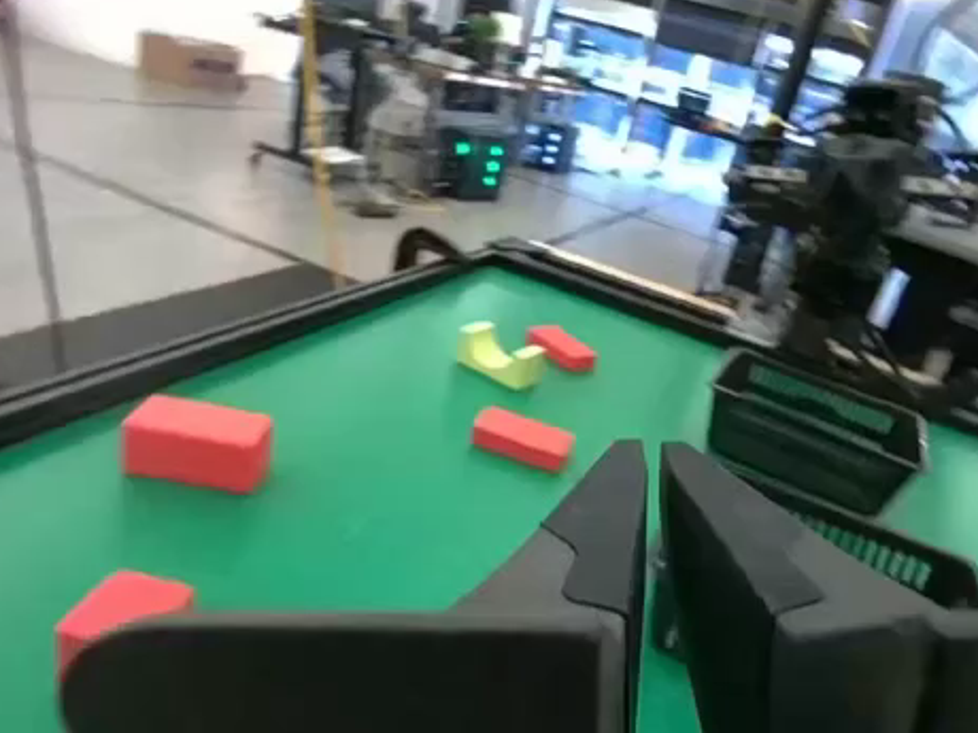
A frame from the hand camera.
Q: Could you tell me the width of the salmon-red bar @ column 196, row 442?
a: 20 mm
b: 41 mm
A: b
